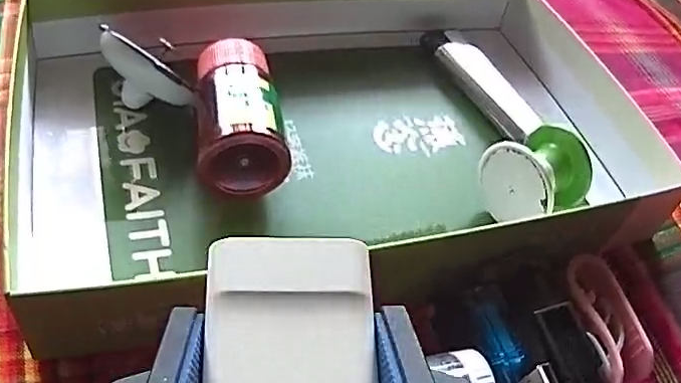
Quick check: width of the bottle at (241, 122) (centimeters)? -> 2.8 centimeters.
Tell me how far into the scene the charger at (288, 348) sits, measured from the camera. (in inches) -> 4.2 inches.
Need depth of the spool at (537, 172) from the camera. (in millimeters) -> 199 millimeters.
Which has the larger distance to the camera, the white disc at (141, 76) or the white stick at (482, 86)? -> The white stick.
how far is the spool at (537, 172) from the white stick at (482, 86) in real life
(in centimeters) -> 7.5 centimeters.
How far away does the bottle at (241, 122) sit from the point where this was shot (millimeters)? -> 197 millimeters.
